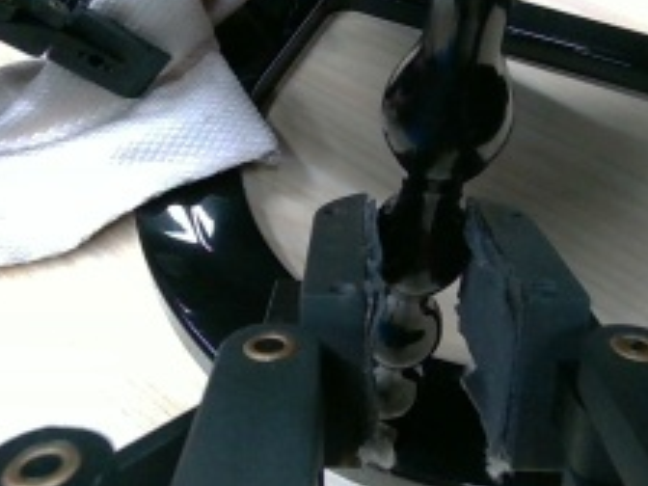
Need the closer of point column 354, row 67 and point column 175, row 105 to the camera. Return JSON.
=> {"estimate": "point column 175, row 105"}
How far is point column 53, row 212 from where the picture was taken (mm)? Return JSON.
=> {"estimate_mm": 228}
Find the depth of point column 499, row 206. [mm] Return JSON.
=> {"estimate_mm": 114}
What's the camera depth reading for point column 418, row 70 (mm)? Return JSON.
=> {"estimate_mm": 84}
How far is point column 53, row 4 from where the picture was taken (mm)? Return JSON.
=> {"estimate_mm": 212}
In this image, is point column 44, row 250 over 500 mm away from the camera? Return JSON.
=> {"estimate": false}
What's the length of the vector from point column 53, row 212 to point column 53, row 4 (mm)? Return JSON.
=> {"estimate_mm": 71}
